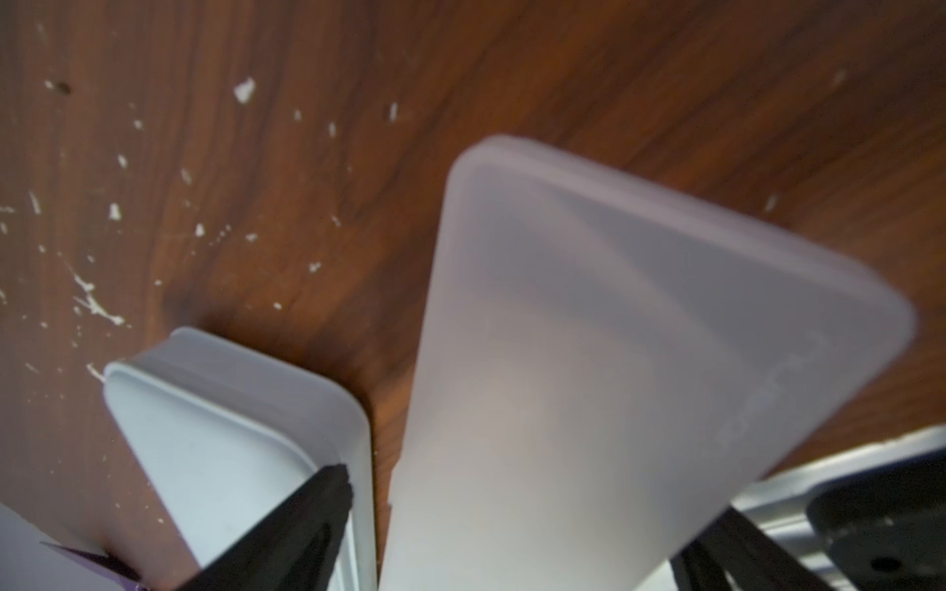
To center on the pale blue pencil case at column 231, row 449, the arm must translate left.
